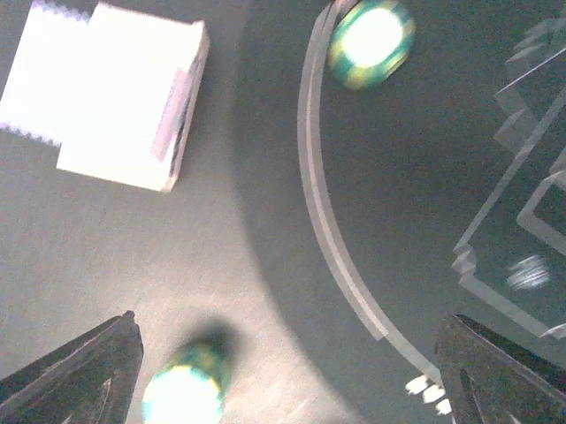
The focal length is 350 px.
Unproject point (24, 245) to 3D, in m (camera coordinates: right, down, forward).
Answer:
(-0.162, 0.020, 0.218)

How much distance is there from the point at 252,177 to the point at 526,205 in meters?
0.165

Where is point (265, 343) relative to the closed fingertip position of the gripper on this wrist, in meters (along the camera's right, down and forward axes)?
(-0.011, 0.047, 0.117)

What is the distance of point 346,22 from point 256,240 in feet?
0.447

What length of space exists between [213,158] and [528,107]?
7.54 inches

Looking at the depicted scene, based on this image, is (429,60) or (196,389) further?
(429,60)

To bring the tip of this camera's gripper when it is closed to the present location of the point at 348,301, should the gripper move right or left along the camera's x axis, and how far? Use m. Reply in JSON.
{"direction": "right", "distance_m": 0.039}

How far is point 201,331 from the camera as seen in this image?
21.4 centimetres

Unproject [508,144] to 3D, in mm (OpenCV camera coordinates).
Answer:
(137, -41, 205)

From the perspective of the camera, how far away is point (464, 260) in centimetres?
20.6

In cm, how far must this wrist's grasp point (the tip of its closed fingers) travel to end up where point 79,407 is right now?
5.1

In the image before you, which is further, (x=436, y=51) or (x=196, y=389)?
(x=436, y=51)

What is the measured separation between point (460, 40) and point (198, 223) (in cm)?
19.3

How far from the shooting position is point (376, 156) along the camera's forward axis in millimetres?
208

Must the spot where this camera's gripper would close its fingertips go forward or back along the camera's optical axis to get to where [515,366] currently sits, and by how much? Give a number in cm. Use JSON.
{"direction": "back", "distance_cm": 3.1}

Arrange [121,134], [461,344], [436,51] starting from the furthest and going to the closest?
1. [436,51]
2. [121,134]
3. [461,344]

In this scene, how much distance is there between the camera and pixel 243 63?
0.691 feet

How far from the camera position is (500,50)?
204 mm

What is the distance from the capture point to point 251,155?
0.211 metres

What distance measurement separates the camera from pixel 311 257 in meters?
0.209

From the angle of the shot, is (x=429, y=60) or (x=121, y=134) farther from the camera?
(x=429, y=60)

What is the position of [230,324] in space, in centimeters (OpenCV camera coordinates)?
(-3.0, 6.9, 21.3)

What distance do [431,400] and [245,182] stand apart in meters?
0.173

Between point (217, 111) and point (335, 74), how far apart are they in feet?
0.248

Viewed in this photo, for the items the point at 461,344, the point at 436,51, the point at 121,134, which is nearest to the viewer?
the point at 461,344

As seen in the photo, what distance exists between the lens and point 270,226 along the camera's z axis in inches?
8.28

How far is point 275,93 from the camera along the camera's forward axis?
21.0cm
